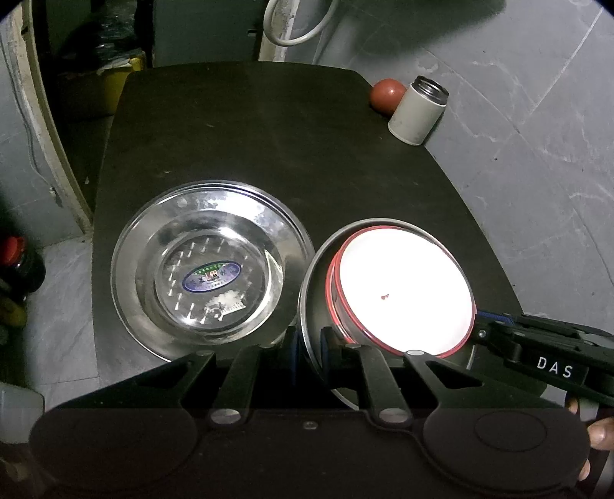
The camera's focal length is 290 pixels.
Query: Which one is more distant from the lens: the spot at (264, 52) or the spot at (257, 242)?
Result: the spot at (264, 52)
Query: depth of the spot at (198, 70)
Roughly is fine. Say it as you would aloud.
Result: fifteen inches
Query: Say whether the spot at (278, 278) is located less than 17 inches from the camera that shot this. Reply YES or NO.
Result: YES
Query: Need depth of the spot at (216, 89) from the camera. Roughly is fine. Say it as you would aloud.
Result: fourteen inches
